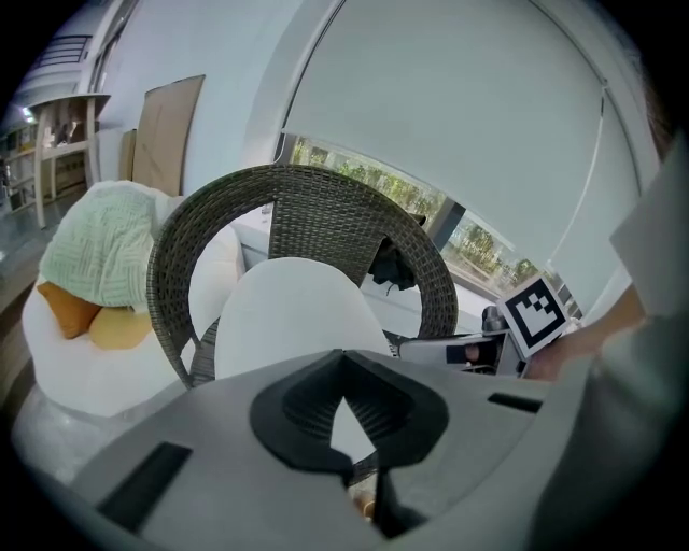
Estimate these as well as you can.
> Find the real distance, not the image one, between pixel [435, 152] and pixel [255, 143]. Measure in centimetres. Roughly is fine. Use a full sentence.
The 3D distance between pixel [435, 152] and pixel [255, 143] comes to 74 centimetres.
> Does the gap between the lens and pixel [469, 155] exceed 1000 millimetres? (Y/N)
N.
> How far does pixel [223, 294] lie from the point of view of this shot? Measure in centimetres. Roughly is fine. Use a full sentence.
The camera is separated from pixel [223, 294] by 41 centimetres.
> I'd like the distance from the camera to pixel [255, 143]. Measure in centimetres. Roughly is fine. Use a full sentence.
The range from the camera to pixel [255, 143] is 50 centimetres.
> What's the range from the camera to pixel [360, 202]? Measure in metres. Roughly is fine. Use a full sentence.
Relative to the camera, pixel [360, 202] sits at a depth of 0.39 metres.
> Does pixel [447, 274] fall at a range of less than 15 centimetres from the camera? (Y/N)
N.
